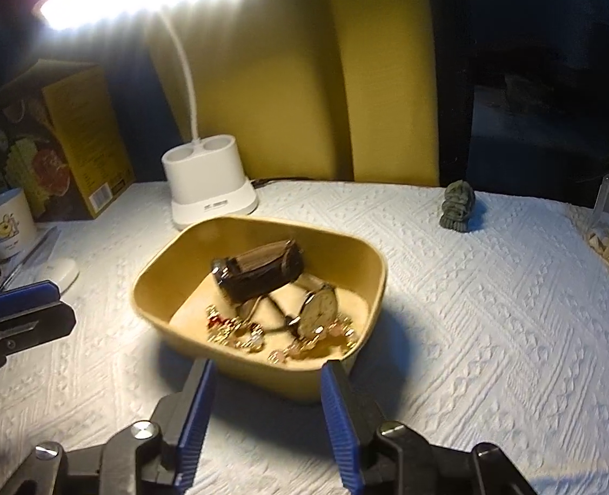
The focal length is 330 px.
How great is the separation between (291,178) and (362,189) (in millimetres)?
99

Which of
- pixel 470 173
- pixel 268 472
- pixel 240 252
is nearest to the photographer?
pixel 268 472

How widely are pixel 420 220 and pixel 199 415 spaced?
0.31 meters

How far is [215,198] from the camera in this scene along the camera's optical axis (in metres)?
0.39

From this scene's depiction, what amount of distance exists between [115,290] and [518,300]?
0.38 metres

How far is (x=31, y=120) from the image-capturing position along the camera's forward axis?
0.31 metres

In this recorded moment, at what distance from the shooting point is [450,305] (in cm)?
24.5

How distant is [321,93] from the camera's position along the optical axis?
368mm

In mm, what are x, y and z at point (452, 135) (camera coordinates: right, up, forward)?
(191, 145, 377)

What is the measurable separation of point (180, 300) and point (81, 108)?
1.100 feet

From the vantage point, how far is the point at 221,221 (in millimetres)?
274

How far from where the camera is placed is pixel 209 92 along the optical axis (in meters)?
0.37

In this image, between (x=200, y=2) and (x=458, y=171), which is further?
(x=458, y=171)

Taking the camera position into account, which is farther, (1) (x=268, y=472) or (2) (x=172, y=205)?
(2) (x=172, y=205)

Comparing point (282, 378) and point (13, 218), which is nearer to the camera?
point (282, 378)

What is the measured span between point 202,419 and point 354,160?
0.37 metres

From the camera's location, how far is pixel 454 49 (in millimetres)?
305

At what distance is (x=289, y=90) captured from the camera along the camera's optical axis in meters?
0.36

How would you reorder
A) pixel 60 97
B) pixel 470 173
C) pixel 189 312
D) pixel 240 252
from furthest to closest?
pixel 470 173, pixel 60 97, pixel 240 252, pixel 189 312

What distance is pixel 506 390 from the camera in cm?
18.0

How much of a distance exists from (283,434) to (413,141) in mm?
324

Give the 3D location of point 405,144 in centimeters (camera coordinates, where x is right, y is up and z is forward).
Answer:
(11.8, 12.1, 36.2)

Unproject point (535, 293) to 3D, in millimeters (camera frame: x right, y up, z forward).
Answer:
(208, -34, 242)
